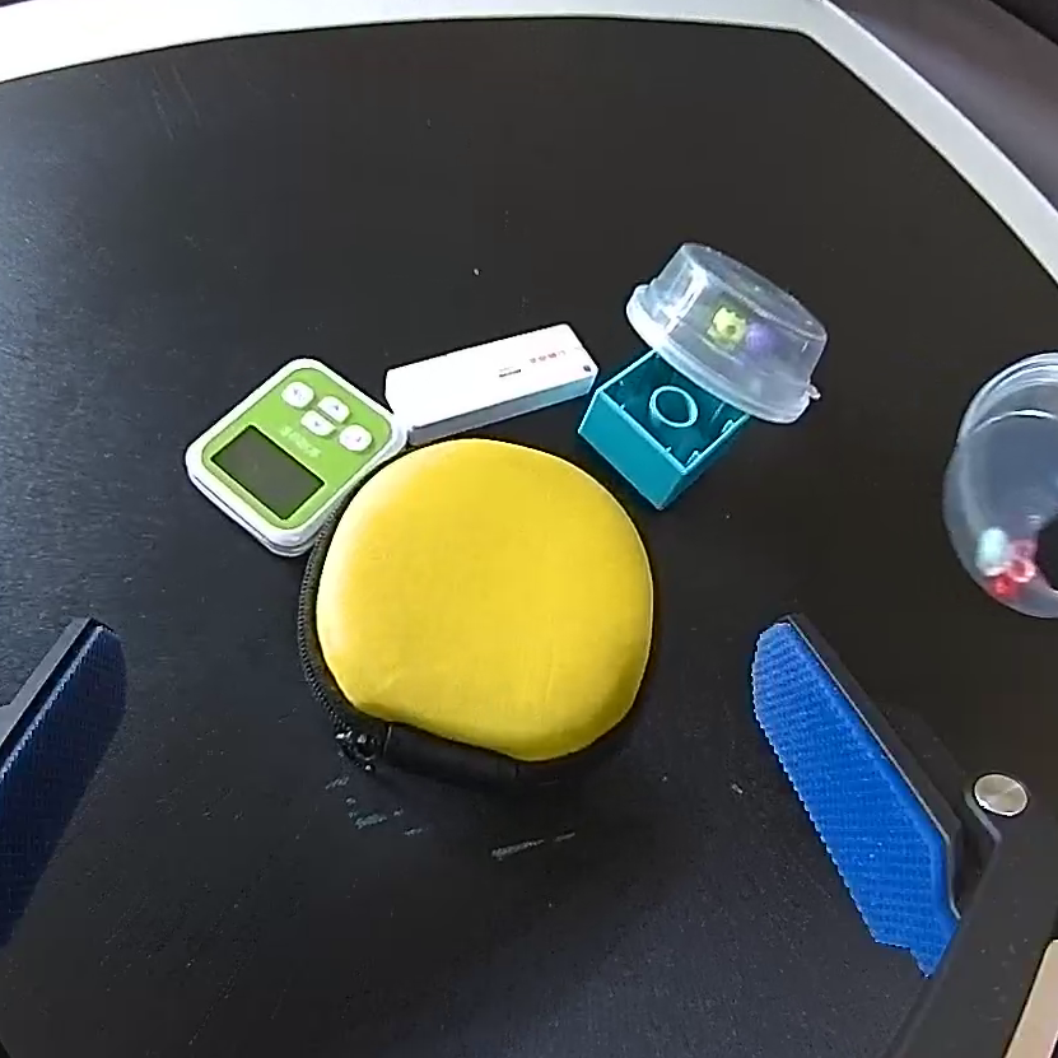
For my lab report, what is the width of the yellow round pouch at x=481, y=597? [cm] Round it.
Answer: 7 centimeters.
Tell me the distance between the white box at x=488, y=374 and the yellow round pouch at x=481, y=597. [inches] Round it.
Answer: 3 inches.
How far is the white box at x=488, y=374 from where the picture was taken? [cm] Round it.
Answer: 21 centimeters.
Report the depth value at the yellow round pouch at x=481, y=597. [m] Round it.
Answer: 0.15 meters.
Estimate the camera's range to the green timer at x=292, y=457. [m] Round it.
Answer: 0.19 meters.
